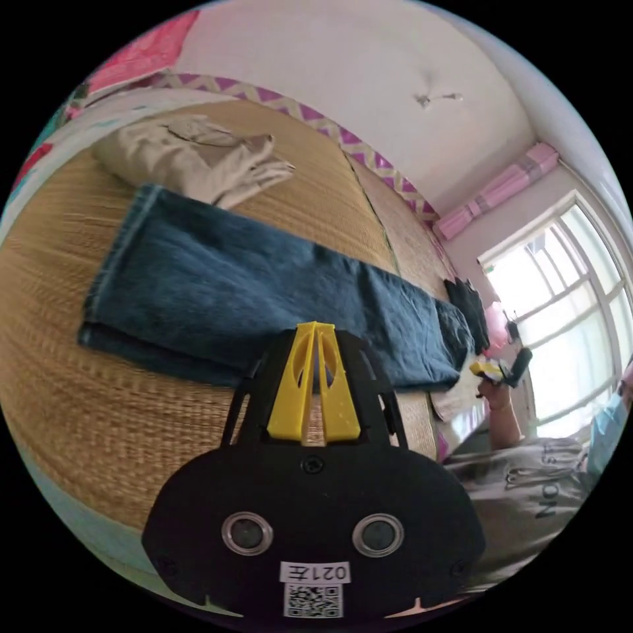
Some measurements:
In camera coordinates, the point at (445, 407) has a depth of 48.1 cm.
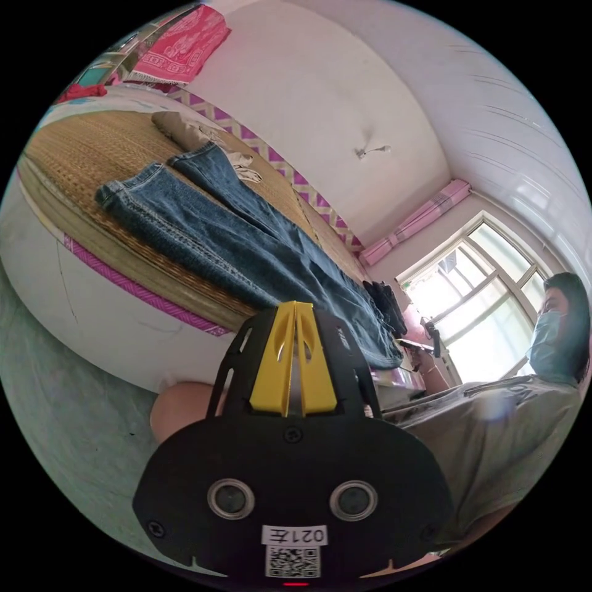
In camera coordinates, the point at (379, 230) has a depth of 296.7 cm.
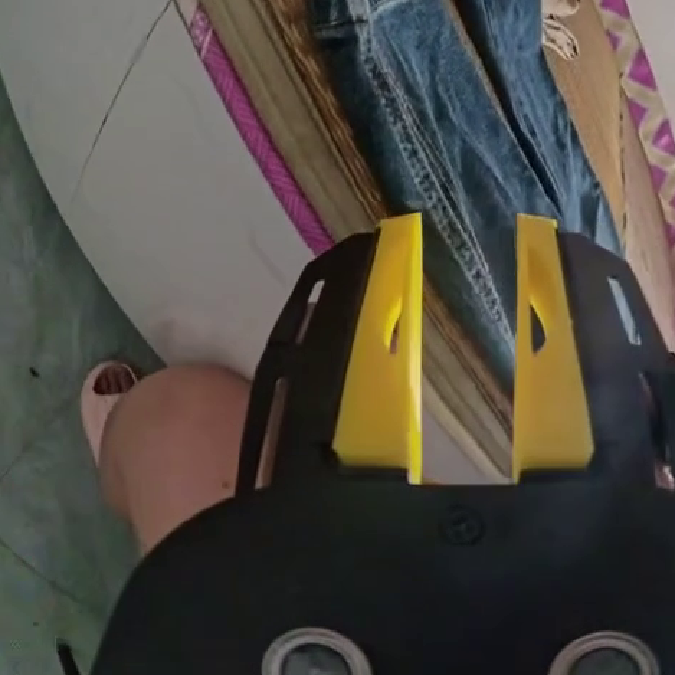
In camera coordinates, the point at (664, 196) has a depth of 210.8 cm.
